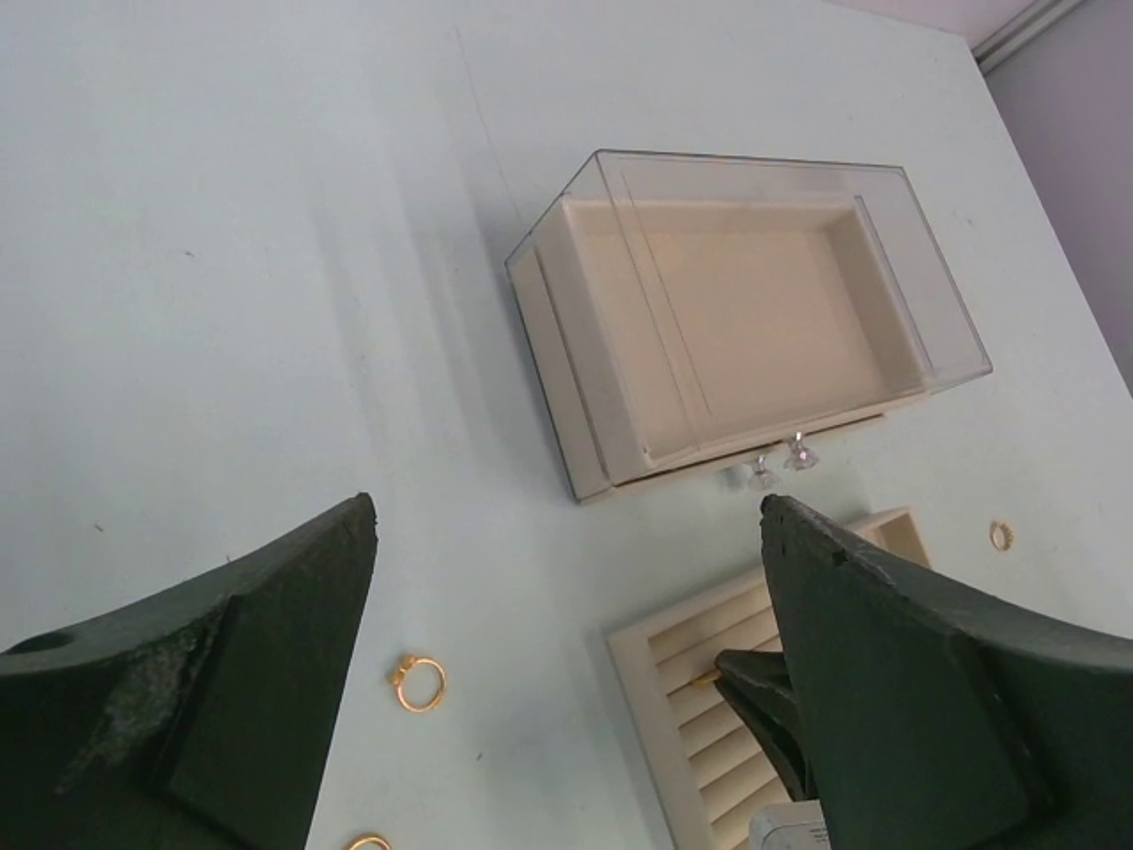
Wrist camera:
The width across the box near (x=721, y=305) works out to 14.6 cm.
